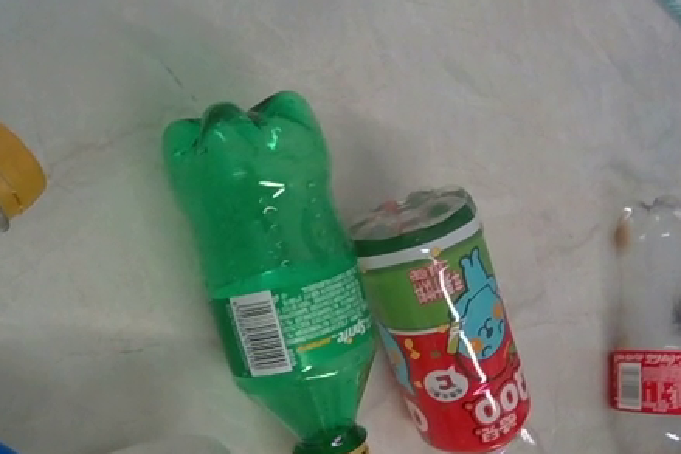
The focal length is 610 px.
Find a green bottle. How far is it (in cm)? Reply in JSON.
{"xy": [250, 172], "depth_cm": 21.4}
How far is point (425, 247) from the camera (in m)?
0.255
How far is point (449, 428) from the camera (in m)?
0.291
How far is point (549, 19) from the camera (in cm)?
45.2
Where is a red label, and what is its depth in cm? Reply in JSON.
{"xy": [663, 381], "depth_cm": 43.5}
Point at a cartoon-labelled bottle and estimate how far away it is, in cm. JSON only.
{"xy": [432, 292], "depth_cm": 26.1}
